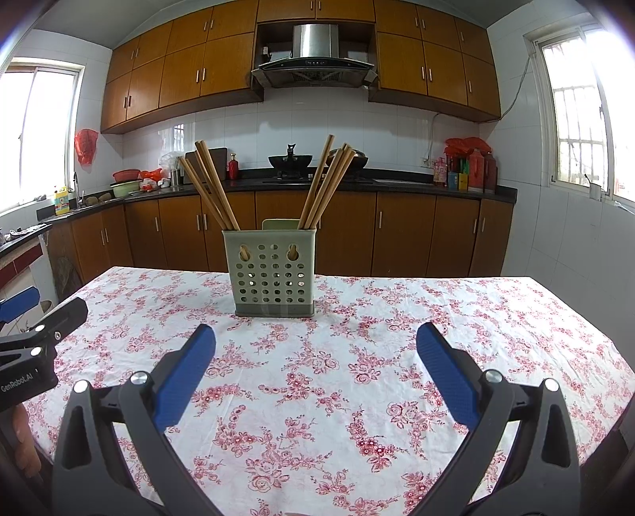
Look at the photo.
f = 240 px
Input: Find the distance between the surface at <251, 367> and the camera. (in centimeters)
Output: approx. 25.9 centimeters
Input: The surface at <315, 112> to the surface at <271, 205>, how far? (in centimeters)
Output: approx. 92.0 centimeters
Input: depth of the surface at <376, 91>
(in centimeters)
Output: approx. 140.6 centimeters
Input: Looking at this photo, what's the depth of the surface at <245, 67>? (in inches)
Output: approx. 49.1 inches
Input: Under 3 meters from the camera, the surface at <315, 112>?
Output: yes
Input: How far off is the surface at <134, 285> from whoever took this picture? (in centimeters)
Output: approx. 42.2 centimeters
